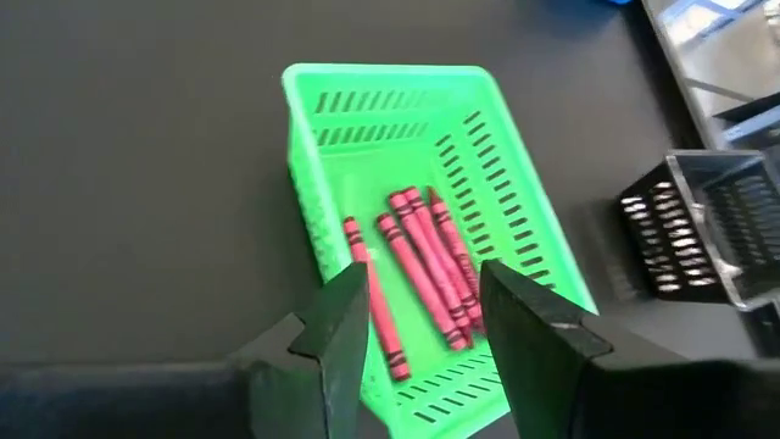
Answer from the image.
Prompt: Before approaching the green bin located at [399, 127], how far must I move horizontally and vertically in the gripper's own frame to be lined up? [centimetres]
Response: Left 0.6 centimeters, up 2.7 centimeters

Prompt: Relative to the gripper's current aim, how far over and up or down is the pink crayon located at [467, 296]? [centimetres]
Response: Right 3.1 centimeters, down 5.7 centimeters

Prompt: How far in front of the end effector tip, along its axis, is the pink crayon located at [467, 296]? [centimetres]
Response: 8.8 centimeters

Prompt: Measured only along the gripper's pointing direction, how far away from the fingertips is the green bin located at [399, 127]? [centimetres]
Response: 12.5 centimeters

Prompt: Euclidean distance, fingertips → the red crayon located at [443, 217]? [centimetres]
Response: 11.9 centimeters

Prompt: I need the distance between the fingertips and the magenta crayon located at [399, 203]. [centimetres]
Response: 11.0 centimeters

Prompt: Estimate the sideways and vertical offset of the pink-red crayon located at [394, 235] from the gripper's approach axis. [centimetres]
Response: Left 0.8 centimeters, down 2.5 centimeters

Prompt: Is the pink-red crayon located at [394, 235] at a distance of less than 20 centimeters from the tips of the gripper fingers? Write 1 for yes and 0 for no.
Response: 1

